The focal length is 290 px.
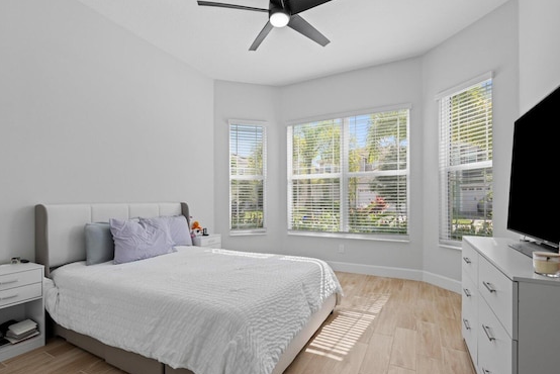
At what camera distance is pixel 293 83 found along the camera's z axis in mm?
4884

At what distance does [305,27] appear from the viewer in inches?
106

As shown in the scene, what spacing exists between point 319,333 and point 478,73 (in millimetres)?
3154

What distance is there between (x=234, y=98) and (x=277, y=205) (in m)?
1.91

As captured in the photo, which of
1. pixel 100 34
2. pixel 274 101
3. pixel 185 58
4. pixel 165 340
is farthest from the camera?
pixel 274 101

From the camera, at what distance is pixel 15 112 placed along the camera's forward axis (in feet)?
7.57

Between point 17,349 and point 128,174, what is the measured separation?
1.80 meters

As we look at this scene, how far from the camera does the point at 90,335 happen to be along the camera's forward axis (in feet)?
6.31

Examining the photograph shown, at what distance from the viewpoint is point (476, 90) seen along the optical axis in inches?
131

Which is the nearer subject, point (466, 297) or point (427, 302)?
point (466, 297)

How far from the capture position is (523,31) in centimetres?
274

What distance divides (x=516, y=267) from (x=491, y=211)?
6.93 feet

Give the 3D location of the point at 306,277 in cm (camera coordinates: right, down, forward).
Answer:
(20, 70, 226)

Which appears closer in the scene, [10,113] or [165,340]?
[165,340]

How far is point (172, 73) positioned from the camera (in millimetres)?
3870

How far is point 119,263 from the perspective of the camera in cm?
252

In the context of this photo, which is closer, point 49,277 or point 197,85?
point 49,277

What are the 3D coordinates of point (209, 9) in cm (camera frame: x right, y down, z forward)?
(-71, -178, 292)

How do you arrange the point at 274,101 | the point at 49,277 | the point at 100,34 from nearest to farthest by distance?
1. the point at 49,277
2. the point at 100,34
3. the point at 274,101

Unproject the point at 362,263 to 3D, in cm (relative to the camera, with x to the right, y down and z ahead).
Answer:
(121, 113, 435)

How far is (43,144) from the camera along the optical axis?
2.49 metres

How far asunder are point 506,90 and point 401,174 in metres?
1.51

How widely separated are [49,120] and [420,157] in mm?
4237
